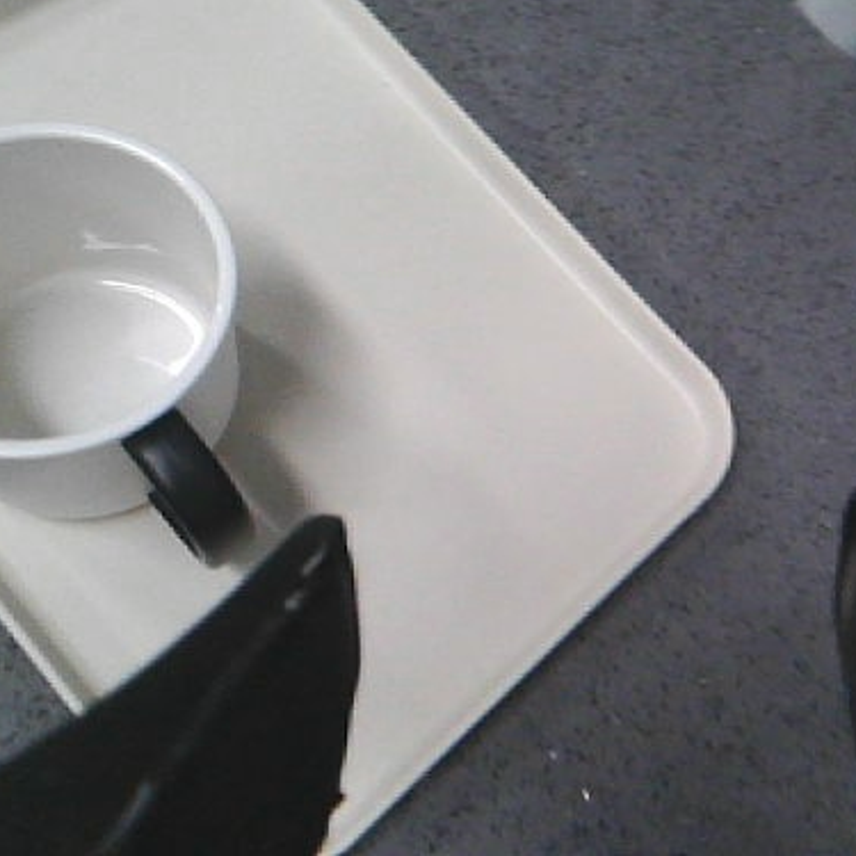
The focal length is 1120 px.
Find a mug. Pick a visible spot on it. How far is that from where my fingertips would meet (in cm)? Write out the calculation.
Where the fingertips would meet: pixel (617, 590), depth: about 11.7 cm
Mug: pixel (51, 263), depth: about 35.3 cm
Ahead = object depth - fingertip depth = 35.3 - 11.7 = 23.6 cm
Right of the fingertips: about -17.0 cm
Down from the fingertips: about -3.8 cm
Distance = sqrt(ahead^2 + right^2 + down^2) = sqrt(23.6^2 + (-17.0)^2 + (-3.8)^2) = 29.3 cm
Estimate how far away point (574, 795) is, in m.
0.345
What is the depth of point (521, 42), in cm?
45.9
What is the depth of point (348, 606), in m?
0.105
